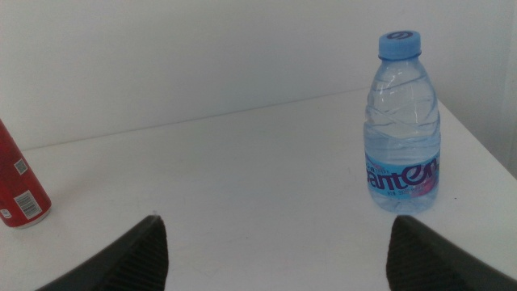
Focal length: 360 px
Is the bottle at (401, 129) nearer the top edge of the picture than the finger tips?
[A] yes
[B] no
A
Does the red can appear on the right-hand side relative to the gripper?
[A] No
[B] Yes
A
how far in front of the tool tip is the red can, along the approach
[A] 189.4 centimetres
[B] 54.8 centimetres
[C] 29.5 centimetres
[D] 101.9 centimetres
C
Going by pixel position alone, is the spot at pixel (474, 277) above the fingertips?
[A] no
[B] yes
A
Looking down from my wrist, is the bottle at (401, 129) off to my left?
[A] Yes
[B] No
B
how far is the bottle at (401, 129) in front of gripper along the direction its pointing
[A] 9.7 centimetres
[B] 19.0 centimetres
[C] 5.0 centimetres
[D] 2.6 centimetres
B
